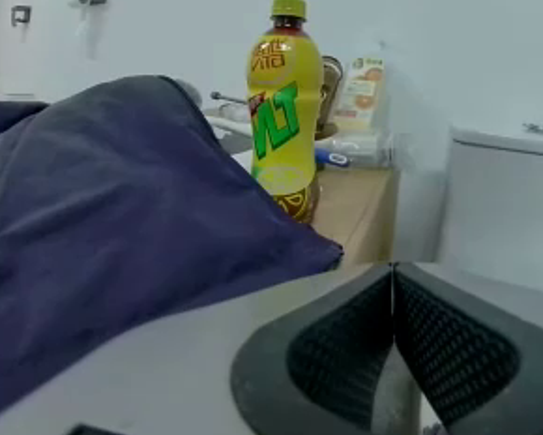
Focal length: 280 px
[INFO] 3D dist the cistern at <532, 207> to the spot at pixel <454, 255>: 17.7 cm
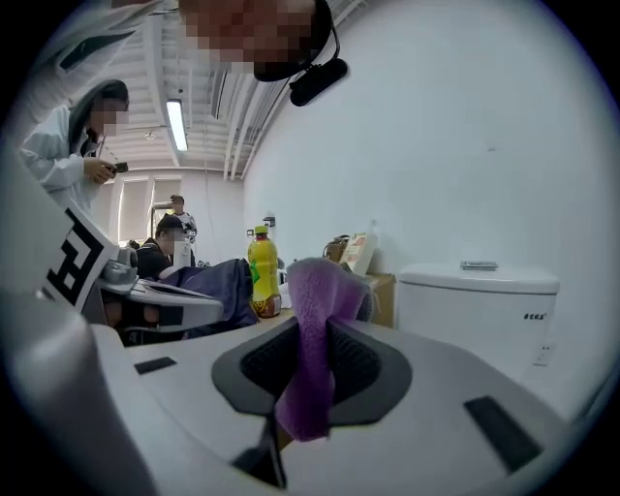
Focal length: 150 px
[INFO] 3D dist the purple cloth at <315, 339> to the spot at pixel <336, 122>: 105.1 cm
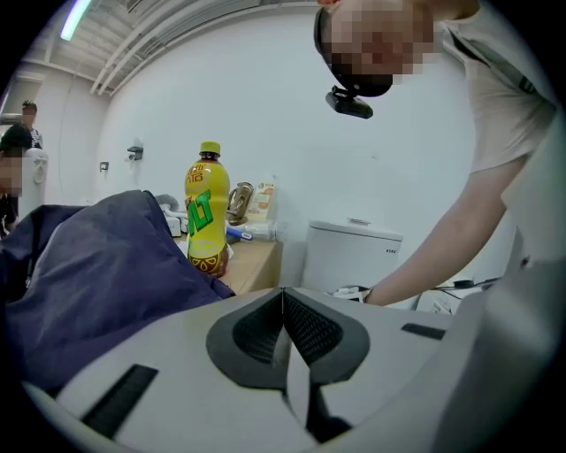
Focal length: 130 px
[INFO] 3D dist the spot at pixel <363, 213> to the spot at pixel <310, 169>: 32.9 cm
